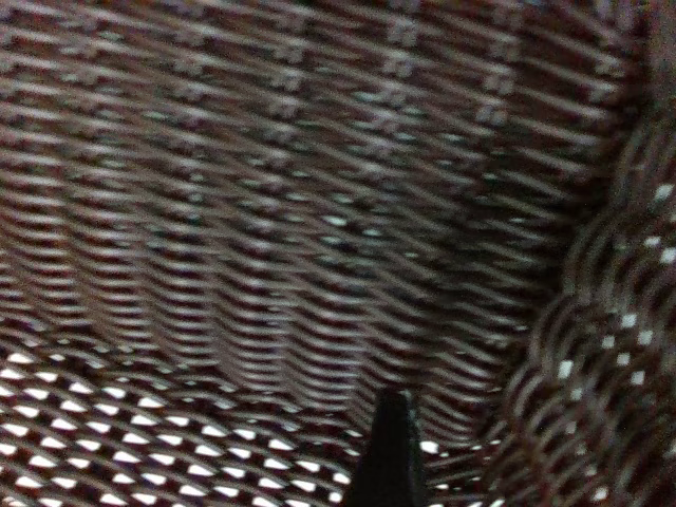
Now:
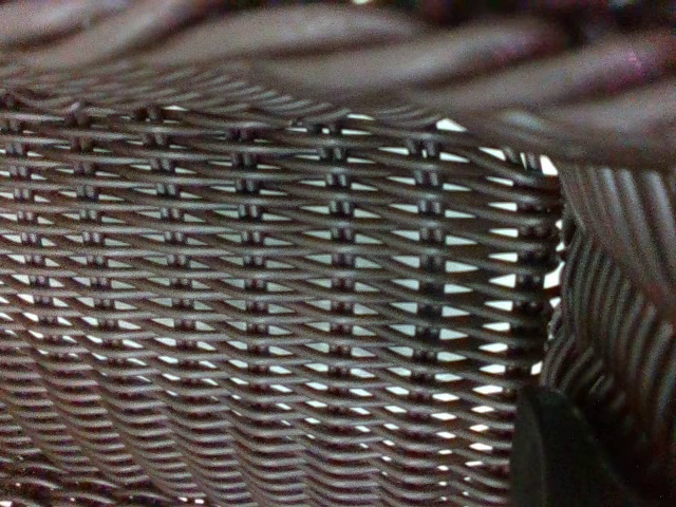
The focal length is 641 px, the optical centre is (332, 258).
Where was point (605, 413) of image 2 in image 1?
moved
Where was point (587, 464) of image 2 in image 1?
on the gripper
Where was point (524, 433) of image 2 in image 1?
on the gripper
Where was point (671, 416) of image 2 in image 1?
on the gripper
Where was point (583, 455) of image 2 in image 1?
on the gripper
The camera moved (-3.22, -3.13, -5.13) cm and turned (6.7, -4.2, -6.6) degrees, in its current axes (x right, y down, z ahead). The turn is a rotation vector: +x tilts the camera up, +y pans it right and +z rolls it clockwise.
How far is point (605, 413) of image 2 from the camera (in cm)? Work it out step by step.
Match in image 1: it moved, so can't triangulate
Estimated depth ≈ 12.2 cm
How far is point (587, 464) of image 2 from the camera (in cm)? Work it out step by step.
Match in image 1: it moves with the camera, so can't triangulate
Estimated depth ≈ 9.5 cm
